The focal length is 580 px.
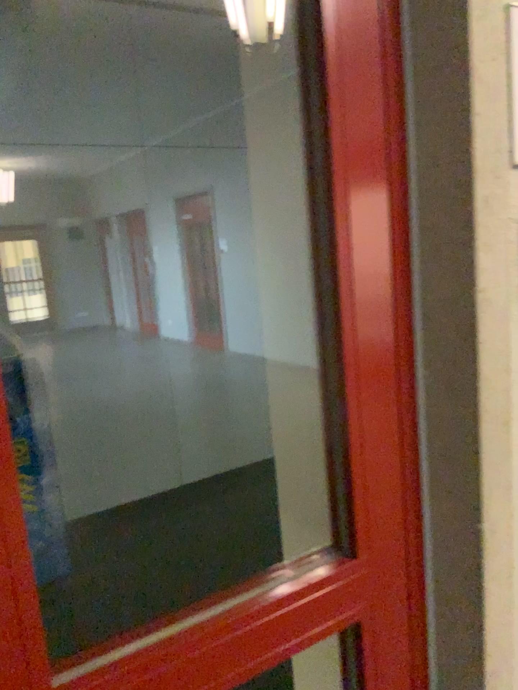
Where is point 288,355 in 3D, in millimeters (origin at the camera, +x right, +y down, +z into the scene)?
(73, 43, 1357)

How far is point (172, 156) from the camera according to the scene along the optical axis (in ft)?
11.2

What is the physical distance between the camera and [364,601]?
81cm

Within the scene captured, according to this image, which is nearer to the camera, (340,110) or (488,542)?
(340,110)

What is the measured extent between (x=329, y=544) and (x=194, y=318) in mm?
2784

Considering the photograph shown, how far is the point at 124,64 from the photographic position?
3225 millimetres

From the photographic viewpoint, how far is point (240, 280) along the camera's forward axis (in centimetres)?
375

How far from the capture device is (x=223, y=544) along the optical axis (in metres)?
3.05

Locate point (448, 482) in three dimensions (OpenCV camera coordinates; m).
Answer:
(0.27, 0.21, 0.83)

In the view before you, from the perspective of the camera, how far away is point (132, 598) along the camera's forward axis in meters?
2.58

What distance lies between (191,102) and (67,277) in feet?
4.25

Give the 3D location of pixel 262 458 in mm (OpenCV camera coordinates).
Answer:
(26, 824, 3928)

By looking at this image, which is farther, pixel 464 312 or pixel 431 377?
pixel 431 377

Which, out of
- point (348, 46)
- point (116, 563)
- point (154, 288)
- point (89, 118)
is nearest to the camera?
point (348, 46)

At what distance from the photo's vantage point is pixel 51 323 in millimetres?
3148

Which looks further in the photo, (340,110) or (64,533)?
(64,533)

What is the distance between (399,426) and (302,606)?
268mm

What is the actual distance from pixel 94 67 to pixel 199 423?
7.08ft

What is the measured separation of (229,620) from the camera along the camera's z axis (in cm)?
69

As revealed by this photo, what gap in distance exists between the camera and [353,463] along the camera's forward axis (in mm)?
786

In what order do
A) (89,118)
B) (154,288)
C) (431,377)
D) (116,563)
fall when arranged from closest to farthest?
(431,377) → (116,563) → (89,118) → (154,288)

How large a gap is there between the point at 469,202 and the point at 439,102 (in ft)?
0.44

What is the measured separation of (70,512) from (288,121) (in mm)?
2662
